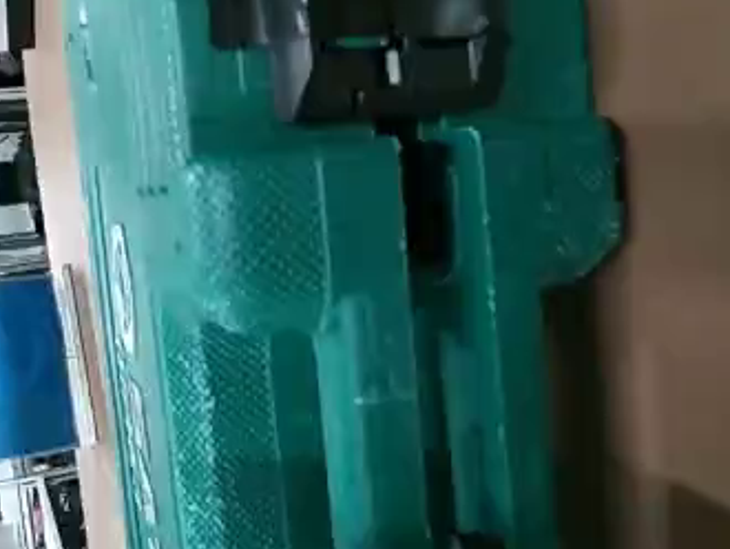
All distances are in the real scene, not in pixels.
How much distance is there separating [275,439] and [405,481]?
35 mm

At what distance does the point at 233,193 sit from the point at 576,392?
96mm

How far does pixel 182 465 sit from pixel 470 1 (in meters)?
0.113

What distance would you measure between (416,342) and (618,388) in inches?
1.88

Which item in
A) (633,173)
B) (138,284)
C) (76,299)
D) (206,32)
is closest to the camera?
(206,32)

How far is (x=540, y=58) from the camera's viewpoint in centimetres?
16.8

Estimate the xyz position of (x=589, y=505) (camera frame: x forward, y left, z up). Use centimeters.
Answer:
(19.9, -4.9, -5.1)

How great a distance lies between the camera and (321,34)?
5.61 inches

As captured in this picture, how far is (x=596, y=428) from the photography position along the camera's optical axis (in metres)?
0.193

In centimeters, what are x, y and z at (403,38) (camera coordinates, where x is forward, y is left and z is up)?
(14.9, -0.6, 4.1)

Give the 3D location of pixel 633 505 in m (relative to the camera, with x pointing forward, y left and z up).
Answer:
(0.186, -0.055, -0.048)

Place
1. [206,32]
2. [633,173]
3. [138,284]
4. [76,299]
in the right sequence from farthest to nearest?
[76,299], [138,284], [633,173], [206,32]

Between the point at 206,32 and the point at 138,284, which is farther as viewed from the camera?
the point at 138,284

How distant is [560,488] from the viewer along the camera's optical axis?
20.7cm

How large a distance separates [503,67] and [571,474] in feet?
0.318

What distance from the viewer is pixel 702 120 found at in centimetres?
15.5

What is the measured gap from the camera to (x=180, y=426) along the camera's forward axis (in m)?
0.184

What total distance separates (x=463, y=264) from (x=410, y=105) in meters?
0.032

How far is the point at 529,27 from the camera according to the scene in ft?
0.549

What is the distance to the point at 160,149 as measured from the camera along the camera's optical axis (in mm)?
160

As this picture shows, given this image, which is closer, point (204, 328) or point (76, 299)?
point (204, 328)

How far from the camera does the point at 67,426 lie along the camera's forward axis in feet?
3.521
